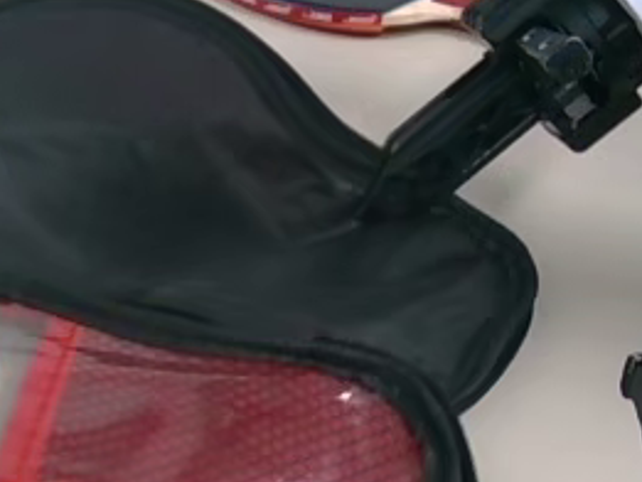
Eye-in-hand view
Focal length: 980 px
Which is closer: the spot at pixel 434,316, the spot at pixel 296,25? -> the spot at pixel 434,316
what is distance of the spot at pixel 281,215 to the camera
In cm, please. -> 35.8 centimetres
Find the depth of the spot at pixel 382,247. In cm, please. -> 34.6 centimetres
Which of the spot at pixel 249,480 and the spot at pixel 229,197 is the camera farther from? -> the spot at pixel 229,197
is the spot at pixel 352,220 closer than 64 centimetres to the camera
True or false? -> true
